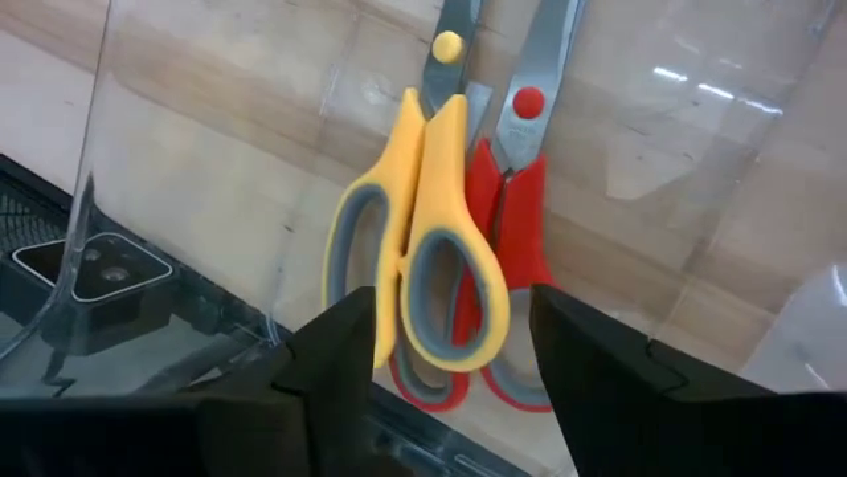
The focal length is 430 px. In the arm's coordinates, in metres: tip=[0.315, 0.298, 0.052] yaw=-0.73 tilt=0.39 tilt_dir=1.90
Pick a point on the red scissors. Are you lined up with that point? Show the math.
Red scissors: pixel (504, 179)
Where the gripper would land: (482, 284)
Error right in the image ≈ 0.003 m
Error up in the image ≈ 0.031 m
Image right, in the arm's axes = (cos(yaw), sin(yaw)) = (cos(-0.73), sin(-0.73)) = (0.745, -0.667)
Image up, in the arm's axes = (-sin(yaw), cos(yaw)) = (0.667, 0.745)
Move = error right × image right + error up × image up = 0.003 × (0.745, -0.667) + 0.031 × (0.667, 0.745) = (0.023, 0.021) m
New position = tip + move = (0.315, 0.298) + (0.023, 0.021) = (0.338, 0.319) m
Length of the move = √(0.023² + 0.021²) = 0.031 m
Lined up (within 0.02 m)? 0.031 ≥ 0.02, so no
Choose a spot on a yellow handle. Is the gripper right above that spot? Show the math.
Yellow handle: pixel (442, 219)
Where the gripper would land: (482, 284)
Error right in the image ≈ -0.014 m
Error up in the image ≈ 0.018 m
Image right, in the arm's axes = (cos(yaw), sin(yaw)) = (cos(-0.73), sin(-0.73)) = (0.745, -0.667)
Image up, in the arm's axes = (-sin(yaw), cos(yaw)) = (0.667, 0.745)
Move = error right × image right + error up × image up = -0.014 × (0.745, -0.667) + 0.018 × (0.667, 0.745) = (0.002, 0.023) m
New position = tip + move = (0.315, 0.298) + (0.002, 0.023) = (0.317, 0.321) m
Length of the move = √(0.002² + 0.023²) = 0.023 m
Lined up (within 0.02 m)? 0.023 ≥ 0.02, so no
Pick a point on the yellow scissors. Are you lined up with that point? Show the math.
Yellow scissors: pixel (413, 179)
Where the gripper would land: (482, 284)
Error right in the image ≈ -0.027 m
Error up in the image ≈ 0.031 m
Image right, in the arm's axes = (cos(yaw), sin(yaw)) = (cos(-0.73), sin(-0.73)) = (0.745, -0.667)
Image up, in the arm's axes = (-sin(yaw), cos(yaw)) = (0.667, 0.745)
Move = error right × image right + error up × image up = -0.027 × (0.745, -0.667) + 0.031 × (0.667, 0.745) = (0.001, 0.041) m
New position = tip + move = (0.315, 0.298) + (0.001, 0.041) = (0.316, 0.339) m
Length of the move = √(0.001² + 0.041²) = 0.041 m
Lined up (within 0.02 m)? 0.041 ≥ 0.02, so no
